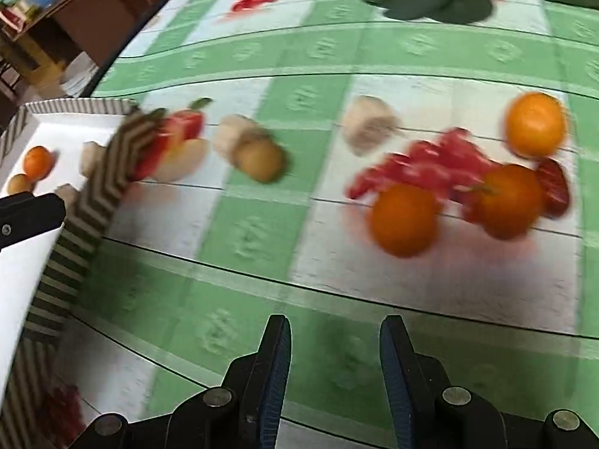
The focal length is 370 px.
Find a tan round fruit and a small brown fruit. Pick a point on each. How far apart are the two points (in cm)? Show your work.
Tan round fruit: pixel (20, 184), depth ≈ 25.5 cm
Small brown fruit: pixel (261, 159), depth ≈ 18.8 cm
Difference in the image plane ≈ 25.8 cm
Depth difference = 25.5 − 18.8 = 6.7 cm
Total distance = √(difference in the image plane² + depth difference²) = √(25.8² + 6.7²) = 26.7 cm
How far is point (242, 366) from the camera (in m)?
0.094
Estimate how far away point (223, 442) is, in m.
0.068
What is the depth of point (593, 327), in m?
0.127
